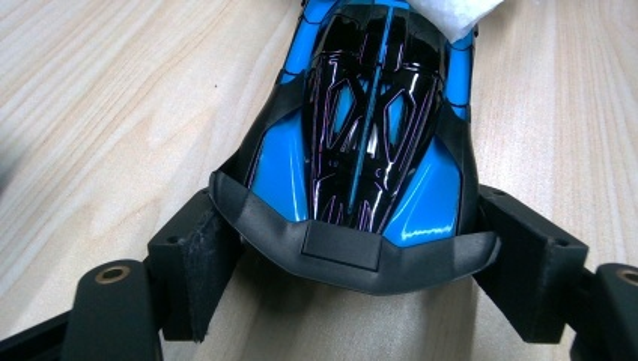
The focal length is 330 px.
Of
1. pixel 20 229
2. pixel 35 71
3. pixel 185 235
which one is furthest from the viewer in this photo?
pixel 35 71

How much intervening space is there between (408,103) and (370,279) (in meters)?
0.044

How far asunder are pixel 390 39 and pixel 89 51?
5.33 inches

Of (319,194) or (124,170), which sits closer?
(319,194)

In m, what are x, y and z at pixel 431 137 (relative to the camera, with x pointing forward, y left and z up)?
(0.080, -0.027, 0.011)

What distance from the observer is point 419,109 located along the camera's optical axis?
8.1 cm

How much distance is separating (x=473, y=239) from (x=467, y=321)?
42 millimetres

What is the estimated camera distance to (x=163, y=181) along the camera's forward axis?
11.6 cm

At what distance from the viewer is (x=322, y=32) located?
0.311ft

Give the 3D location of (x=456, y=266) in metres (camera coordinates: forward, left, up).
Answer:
(0.066, -0.028, -0.017)

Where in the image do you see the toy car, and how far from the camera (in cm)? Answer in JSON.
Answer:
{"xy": [369, 128], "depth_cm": 7.9}

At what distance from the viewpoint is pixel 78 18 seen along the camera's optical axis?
0.153 meters

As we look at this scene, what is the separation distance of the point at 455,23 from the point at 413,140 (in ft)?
0.127

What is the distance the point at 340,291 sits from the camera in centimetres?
10.0

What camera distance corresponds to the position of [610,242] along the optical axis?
0.107 metres

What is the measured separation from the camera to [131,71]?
139mm

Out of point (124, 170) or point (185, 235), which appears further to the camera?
point (124, 170)

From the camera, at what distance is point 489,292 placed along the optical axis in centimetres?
7.9
